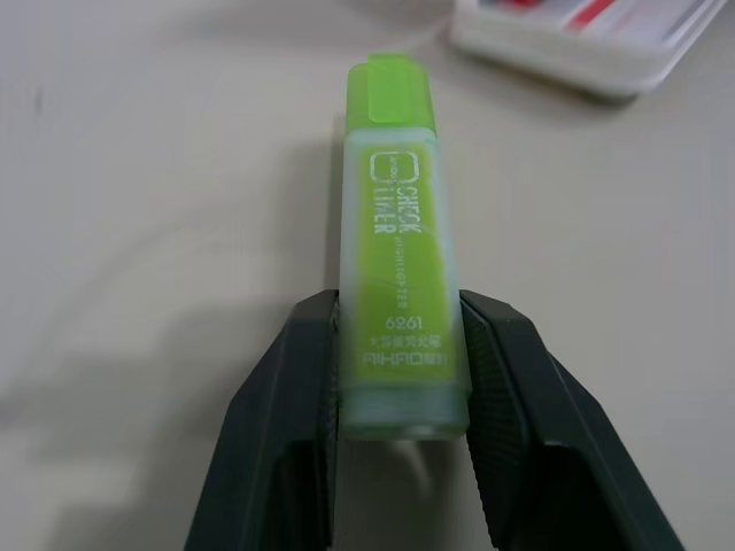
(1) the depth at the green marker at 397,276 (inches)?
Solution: Its depth is about 3.5 in.
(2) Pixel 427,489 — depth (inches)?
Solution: Maybe 3.3 in.
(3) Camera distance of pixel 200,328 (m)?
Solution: Looks like 0.111 m.
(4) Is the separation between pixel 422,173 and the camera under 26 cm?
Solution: yes
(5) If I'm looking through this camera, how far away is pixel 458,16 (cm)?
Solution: The depth is 18.0 cm.
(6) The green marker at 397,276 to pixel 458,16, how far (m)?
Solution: About 0.141 m.
